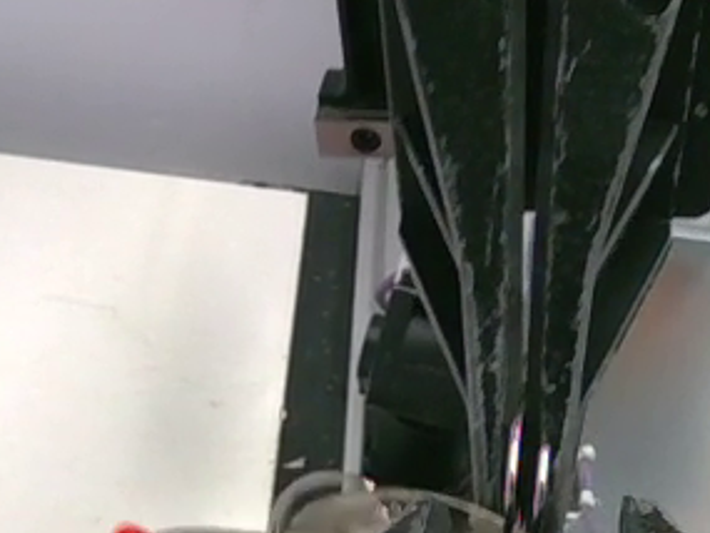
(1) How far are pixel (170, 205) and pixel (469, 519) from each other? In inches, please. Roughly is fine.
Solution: 26 inches
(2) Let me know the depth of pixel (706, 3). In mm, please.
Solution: 182 millimetres
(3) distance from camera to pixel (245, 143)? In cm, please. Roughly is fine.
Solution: 87 centimetres
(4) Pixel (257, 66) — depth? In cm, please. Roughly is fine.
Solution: 82 centimetres
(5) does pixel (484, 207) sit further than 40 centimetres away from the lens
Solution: No
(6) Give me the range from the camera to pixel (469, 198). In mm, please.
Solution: 157 millimetres
